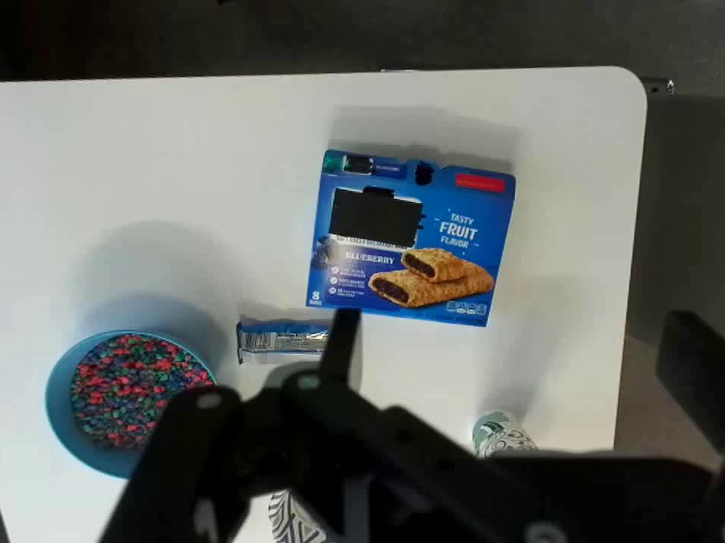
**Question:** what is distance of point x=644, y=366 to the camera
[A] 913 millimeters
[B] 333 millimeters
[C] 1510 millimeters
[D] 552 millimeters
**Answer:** C

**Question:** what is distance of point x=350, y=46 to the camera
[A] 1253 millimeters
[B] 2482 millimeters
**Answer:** A

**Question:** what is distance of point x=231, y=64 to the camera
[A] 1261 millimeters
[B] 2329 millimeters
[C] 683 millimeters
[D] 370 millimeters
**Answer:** A

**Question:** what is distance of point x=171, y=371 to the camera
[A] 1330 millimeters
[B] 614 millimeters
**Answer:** B

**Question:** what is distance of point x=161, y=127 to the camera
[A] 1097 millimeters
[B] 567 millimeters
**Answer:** B

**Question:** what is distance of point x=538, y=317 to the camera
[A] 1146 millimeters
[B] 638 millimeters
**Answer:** B

